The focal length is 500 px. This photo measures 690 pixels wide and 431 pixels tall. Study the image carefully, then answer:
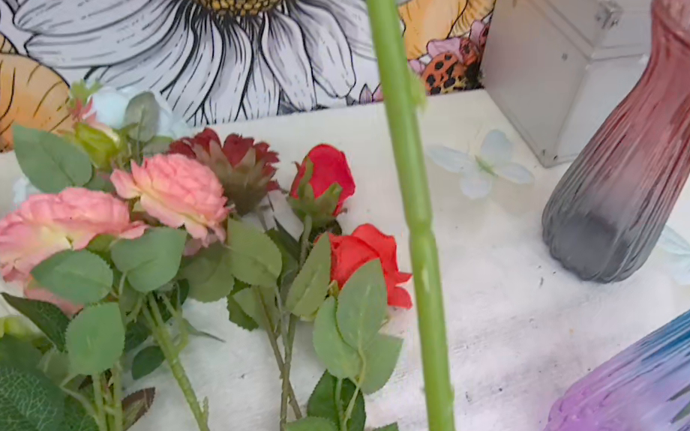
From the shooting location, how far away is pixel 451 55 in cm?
60.0

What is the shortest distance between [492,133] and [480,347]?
0.265m

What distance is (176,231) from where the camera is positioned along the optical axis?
1.154ft

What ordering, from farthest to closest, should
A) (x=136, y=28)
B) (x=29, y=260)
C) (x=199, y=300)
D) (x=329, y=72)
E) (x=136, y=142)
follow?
(x=329, y=72), (x=136, y=28), (x=136, y=142), (x=199, y=300), (x=29, y=260)

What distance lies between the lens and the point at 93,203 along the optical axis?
336 millimetres

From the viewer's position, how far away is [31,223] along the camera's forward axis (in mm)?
328

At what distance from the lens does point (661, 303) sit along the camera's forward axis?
414 mm

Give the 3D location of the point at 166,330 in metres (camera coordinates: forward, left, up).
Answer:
(0.367, 0.114, -0.075)

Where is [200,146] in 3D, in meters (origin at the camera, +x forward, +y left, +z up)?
(0.408, 0.098, 0.043)

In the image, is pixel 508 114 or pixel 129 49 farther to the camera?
pixel 508 114

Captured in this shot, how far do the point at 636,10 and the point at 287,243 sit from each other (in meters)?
0.353

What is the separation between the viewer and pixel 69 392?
0.991ft

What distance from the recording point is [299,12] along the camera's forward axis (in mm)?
515

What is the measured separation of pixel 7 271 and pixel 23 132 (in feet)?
0.341

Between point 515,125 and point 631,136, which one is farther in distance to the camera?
point 515,125

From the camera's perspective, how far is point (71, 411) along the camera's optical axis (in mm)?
306

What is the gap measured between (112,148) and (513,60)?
1.288 feet

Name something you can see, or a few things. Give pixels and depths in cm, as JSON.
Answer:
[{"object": "blue-purple vase", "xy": [688, 428], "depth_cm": 20.9}]
